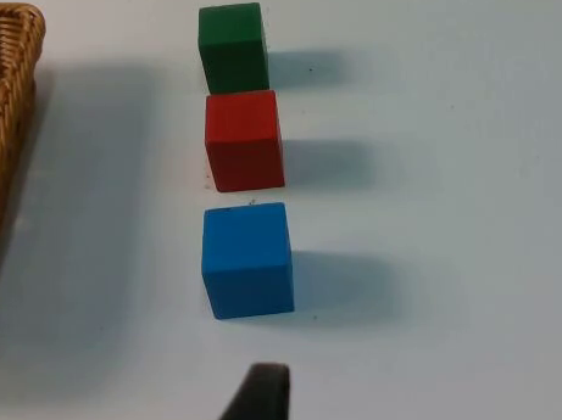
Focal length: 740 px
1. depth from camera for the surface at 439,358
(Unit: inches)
16.6
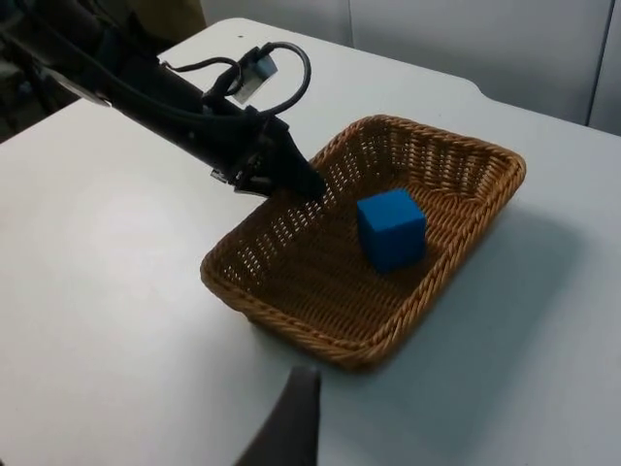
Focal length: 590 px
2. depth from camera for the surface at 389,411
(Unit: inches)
18.3
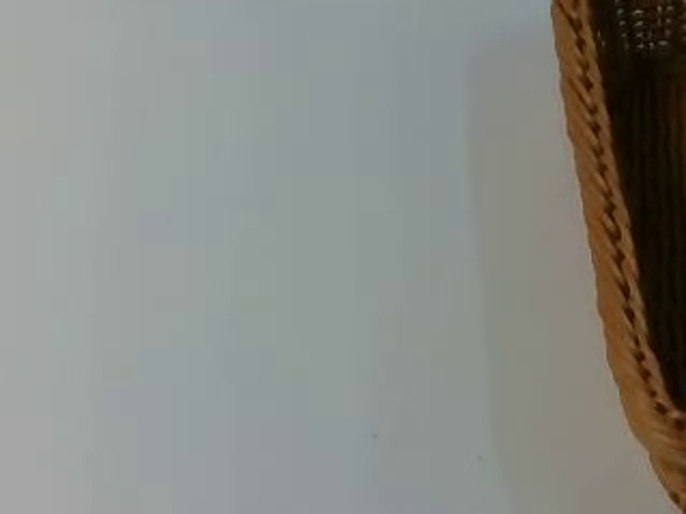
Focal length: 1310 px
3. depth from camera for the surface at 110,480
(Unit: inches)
18.4
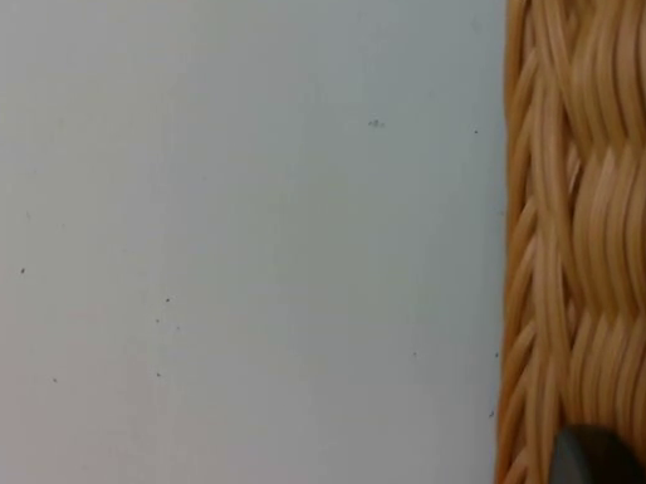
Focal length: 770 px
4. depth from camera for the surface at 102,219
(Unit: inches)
8.8
